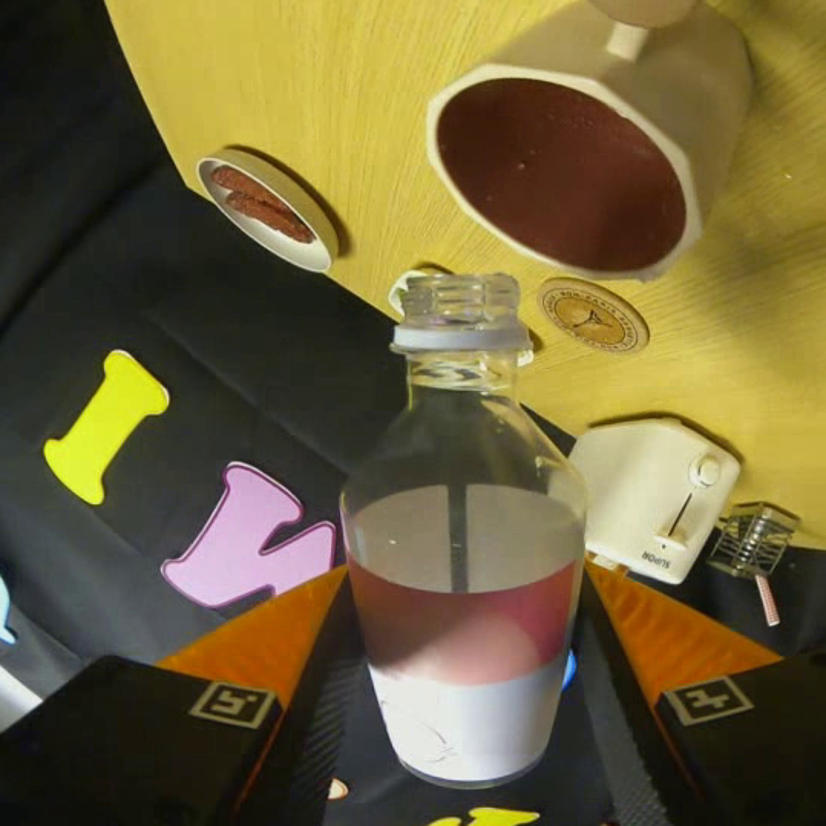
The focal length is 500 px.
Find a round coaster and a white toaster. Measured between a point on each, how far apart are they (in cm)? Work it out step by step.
Round coaster: pixel (593, 316), depth: about 43.4 cm
White toaster: pixel (653, 495), depth: about 44.3 cm
Gap in the image plane: about 20.2 cm
Depth gap = 44.3 - 43.4 = 0.9 cm
Distance = sqrt(gap in the image plane^2 + depth gap^2) = sqrt(20.2^2 + 0.9^2) = 20.2 cm
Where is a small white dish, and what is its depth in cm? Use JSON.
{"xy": [265, 209], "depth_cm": 55.6}
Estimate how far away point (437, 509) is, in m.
0.103
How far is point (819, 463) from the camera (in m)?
0.450
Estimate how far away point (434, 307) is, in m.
0.110
